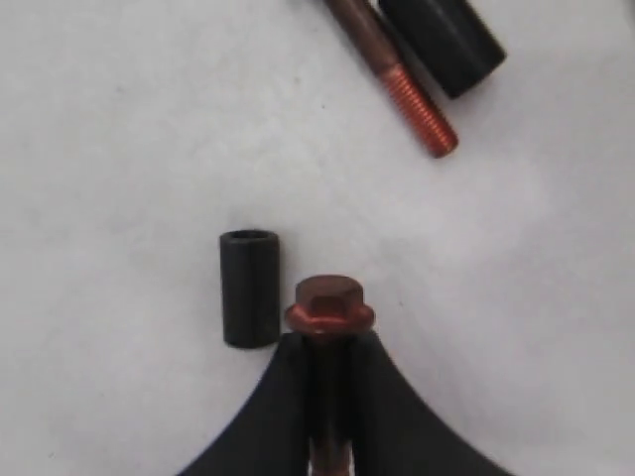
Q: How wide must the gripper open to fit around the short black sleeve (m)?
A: 0.017 meters
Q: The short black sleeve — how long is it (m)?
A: 0.034 meters
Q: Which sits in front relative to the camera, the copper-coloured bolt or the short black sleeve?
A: the copper-coloured bolt
